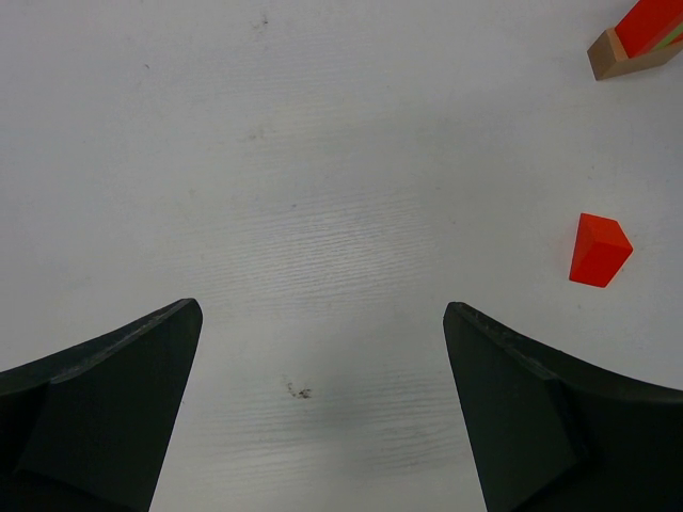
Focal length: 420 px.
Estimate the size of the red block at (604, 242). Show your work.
Physical span ≈ 4.6 cm
Opposite edges: (596, 285), (609, 219)
Apparent span = √((609 - 596)² + (285 - 219)²) = 67 px
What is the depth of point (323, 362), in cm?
28.5
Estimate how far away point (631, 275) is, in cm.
28.0
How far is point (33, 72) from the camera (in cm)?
31.7
